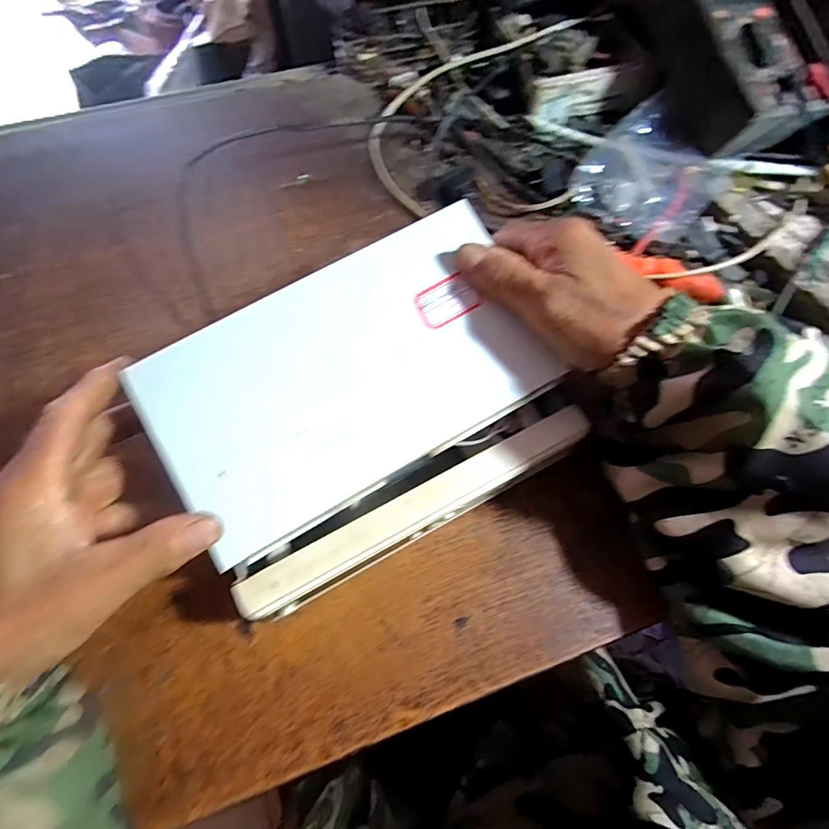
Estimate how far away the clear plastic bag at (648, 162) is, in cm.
38.7
